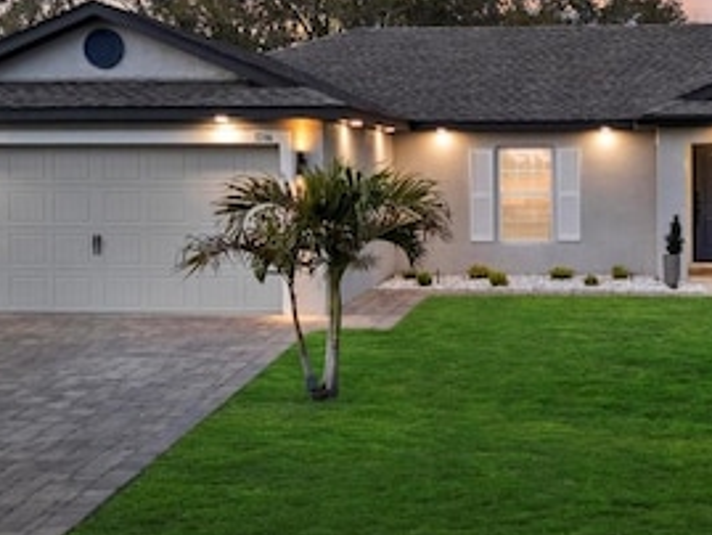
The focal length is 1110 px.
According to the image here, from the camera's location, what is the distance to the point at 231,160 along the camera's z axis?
15.4 meters

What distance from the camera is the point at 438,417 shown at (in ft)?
30.1

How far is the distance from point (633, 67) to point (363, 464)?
15.3 meters

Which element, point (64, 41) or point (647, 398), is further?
point (64, 41)

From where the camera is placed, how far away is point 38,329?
574 inches

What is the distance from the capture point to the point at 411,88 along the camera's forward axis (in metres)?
20.7

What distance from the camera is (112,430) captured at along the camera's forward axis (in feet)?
30.2

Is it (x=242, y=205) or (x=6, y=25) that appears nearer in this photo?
(x=242, y=205)

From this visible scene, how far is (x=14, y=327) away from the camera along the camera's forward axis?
1487 cm

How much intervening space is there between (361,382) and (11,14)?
30441mm

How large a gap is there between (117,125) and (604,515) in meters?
10.6

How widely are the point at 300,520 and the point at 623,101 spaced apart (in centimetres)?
1425

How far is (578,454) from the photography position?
7.84 m

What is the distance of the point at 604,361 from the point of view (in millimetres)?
11318

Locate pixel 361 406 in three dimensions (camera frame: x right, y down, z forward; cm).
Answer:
(6, 120, 969)

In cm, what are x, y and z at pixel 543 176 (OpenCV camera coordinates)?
(330, -160, 1917)

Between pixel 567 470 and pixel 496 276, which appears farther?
pixel 496 276

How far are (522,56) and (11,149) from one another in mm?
10570

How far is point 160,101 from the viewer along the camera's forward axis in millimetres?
15079

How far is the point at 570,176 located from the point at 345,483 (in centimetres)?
1263

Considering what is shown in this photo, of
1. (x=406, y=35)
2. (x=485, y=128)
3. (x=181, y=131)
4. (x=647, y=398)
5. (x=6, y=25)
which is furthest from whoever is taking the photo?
(x=6, y=25)

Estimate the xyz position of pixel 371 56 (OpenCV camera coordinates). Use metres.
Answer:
(0.36, -4.35, 23.04)

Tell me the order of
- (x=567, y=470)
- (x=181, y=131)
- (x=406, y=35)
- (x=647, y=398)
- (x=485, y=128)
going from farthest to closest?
(x=406, y=35)
(x=485, y=128)
(x=181, y=131)
(x=647, y=398)
(x=567, y=470)
